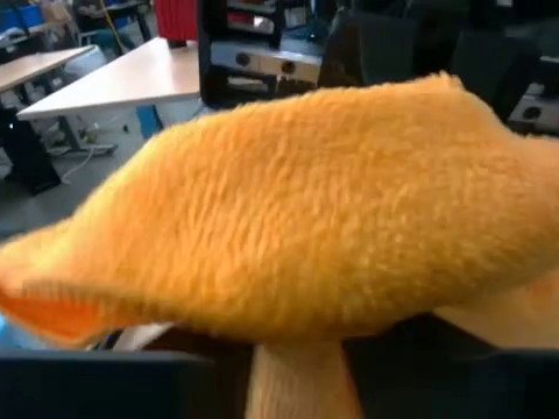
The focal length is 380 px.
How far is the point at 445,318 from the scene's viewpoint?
71 millimetres

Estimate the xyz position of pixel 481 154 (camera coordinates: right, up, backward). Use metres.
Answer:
(0.036, 0.010, -0.068)

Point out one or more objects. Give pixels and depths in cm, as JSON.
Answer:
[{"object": "orange towel", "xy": [292, 378], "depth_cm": 7.4}]

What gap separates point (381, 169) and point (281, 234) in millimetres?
21

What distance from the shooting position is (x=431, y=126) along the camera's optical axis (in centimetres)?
7.0

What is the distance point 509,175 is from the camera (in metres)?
0.066

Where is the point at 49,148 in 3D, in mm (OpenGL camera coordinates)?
(-2226, 591, -3556)

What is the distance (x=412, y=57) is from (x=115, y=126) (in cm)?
440.3

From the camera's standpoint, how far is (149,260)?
69 millimetres

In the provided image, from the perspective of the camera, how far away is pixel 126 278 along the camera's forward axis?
0.227ft

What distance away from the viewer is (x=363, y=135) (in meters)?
0.070

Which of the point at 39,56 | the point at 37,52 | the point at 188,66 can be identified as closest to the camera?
the point at 188,66

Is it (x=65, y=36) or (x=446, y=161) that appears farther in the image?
(x=65, y=36)

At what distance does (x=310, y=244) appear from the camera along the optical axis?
0.063 metres

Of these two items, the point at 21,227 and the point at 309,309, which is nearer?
the point at 309,309

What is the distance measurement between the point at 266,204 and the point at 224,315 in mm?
21

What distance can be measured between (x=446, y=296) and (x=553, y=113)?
5.14 inches

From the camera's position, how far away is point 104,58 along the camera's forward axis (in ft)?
11.718
